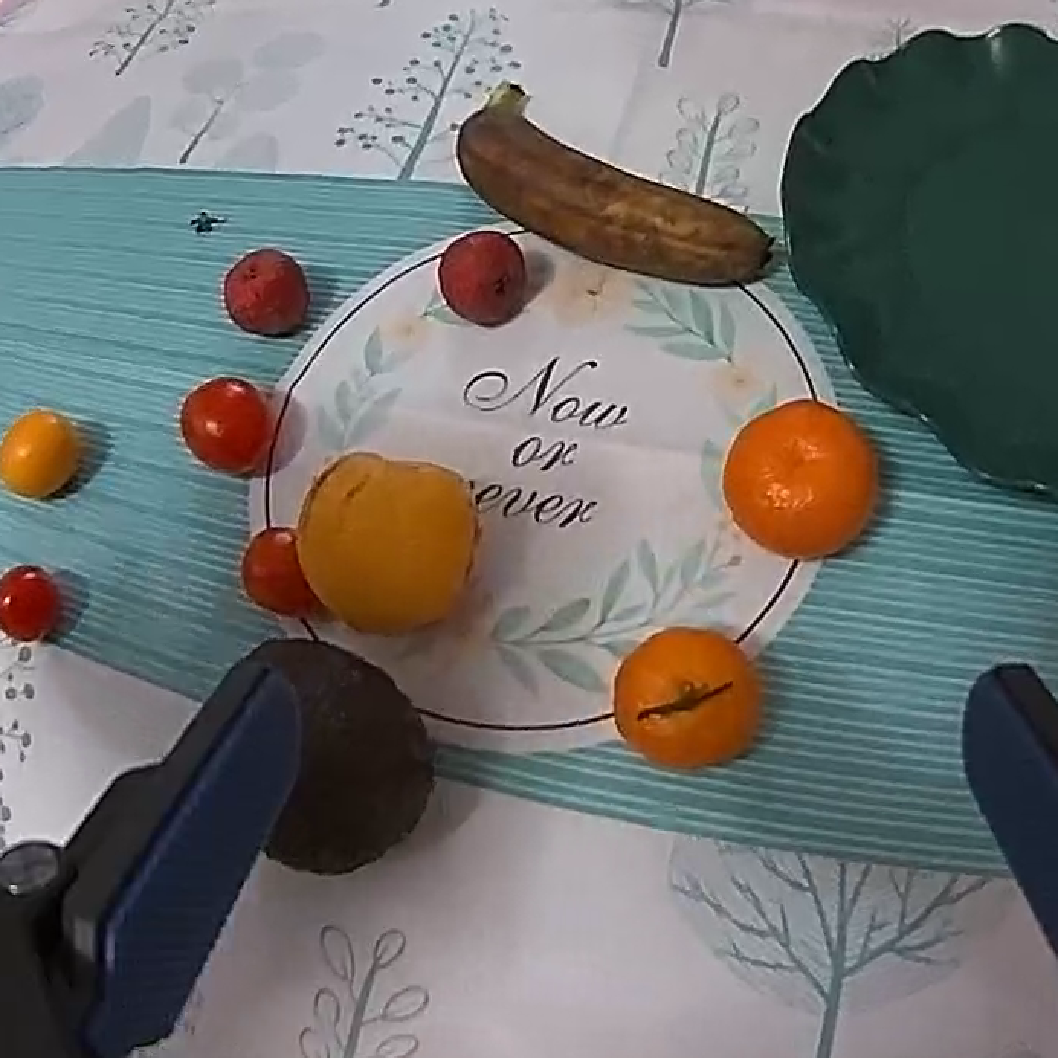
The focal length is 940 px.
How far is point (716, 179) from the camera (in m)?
0.370
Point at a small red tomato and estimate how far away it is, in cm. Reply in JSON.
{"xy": [225, 422], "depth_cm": 30.0}
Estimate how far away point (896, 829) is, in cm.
23.8
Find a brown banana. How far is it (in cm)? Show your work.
Location: (631, 222)
Opposite edges: (580, 255), (627, 171)
Apparent size = sqrt((627 - 580)^2 + (255 - 171)^2) = 96 px
True size: about 3.5 cm
Distance = focal length * true size / apparent size = 940 * 3.5 / 96 = 34.3 cm
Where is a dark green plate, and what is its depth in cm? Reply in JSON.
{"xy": [1048, 251], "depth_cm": 32.9}
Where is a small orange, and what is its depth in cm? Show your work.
Location: (800, 477)
Opposite edges: (746, 424), (857, 535)
Apparent size = sqrt((857 - 746)^2 + (535 - 424)^2) = 157 px
True size: about 4.6 cm
Distance = focal length * true size / apparent size = 940 * 4.6 / 157 = 27.5 cm
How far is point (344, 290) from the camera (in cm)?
35.7
